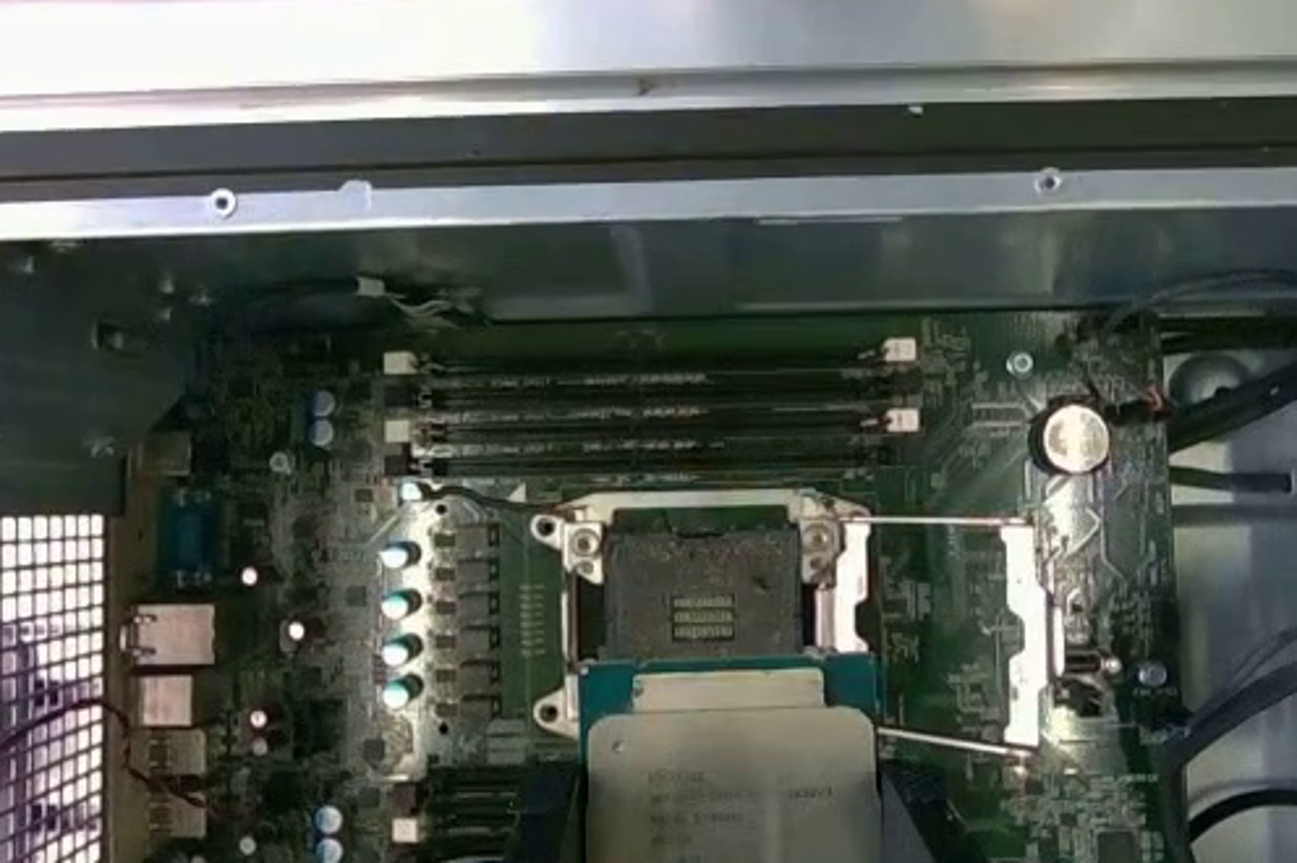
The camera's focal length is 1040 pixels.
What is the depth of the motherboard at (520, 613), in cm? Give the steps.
True size ≈ 29.9 cm
Endpoints: (134, 612), (1175, 616)
Size in the image = √((1175 - 134)² + (616 - 612)²) = 1041 px
Distance from the camera = focal length × true size / size in the image = 1040 × 29.9 / 1041 = 29.9 cm
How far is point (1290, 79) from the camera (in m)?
0.34
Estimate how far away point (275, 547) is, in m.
0.32
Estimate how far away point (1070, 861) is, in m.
0.30
